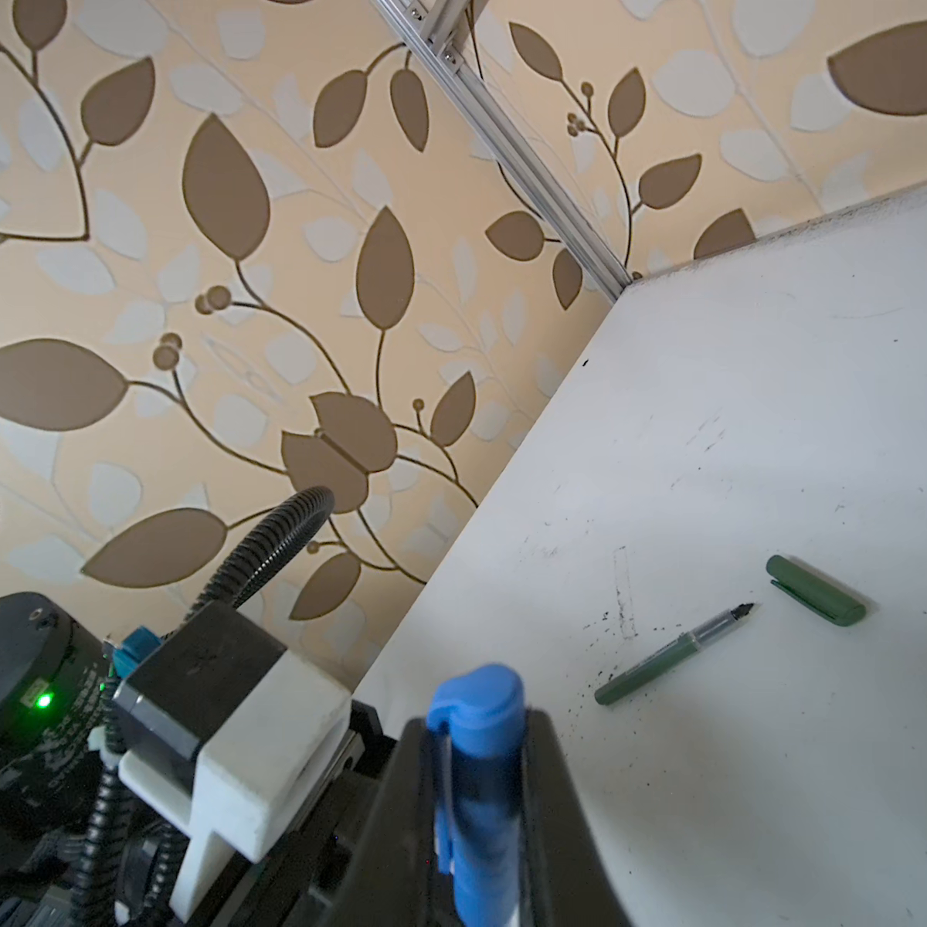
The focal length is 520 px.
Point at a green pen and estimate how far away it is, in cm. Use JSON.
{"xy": [672, 653], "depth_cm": 34.2}
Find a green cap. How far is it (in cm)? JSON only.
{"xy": [816, 589], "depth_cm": 29.6}
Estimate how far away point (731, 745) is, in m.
0.289
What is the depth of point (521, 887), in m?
0.060
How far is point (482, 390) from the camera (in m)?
0.786
